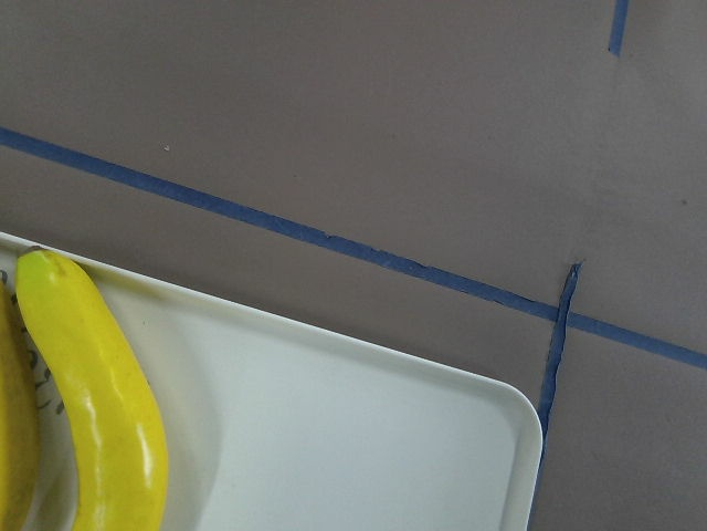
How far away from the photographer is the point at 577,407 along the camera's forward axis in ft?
1.10

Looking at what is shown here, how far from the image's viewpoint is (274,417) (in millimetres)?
298

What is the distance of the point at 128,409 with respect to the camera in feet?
0.85

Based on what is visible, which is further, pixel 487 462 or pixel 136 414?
pixel 487 462

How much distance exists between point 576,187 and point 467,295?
0.11 m

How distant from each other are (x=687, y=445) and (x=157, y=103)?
413 millimetres

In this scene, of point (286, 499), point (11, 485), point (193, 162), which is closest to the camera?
point (11, 485)

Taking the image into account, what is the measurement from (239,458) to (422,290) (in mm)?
148

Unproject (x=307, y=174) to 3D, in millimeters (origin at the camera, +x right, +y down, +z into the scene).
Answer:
(-29, -60, 326)

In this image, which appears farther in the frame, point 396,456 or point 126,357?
point 396,456

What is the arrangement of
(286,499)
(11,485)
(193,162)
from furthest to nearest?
(193,162), (286,499), (11,485)

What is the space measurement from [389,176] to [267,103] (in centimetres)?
9.1

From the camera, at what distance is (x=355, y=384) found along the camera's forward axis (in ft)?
1.01

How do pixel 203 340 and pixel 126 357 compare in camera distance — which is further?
pixel 203 340

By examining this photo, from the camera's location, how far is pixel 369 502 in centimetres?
30.0

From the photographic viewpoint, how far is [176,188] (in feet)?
1.02

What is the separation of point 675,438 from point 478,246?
187 millimetres

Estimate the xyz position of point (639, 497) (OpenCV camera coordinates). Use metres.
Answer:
(0.186, 0.150, 0.334)

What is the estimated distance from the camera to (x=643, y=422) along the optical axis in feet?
1.13

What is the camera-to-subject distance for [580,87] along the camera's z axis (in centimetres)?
37.4

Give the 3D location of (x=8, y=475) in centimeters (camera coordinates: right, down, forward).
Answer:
(-16.9, 10.1, 24.9)

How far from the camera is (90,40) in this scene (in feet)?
1.03

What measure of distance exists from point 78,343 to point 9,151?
0.414 ft
